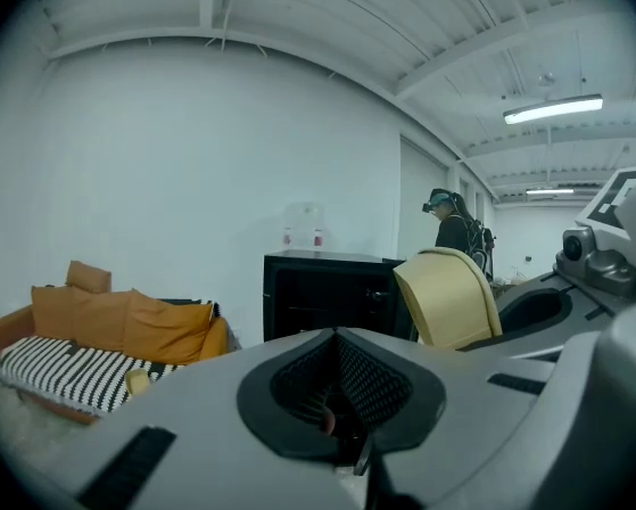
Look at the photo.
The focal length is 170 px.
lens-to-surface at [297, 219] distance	1087 millimeters
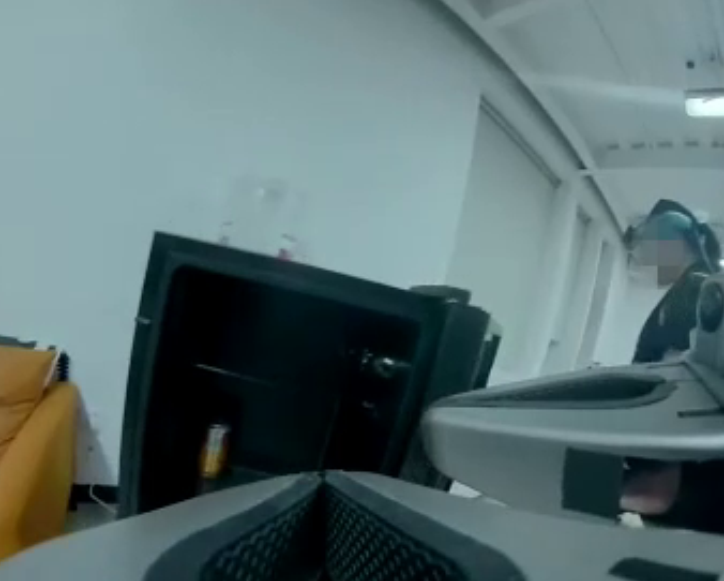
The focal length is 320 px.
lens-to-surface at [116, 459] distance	899 millimeters
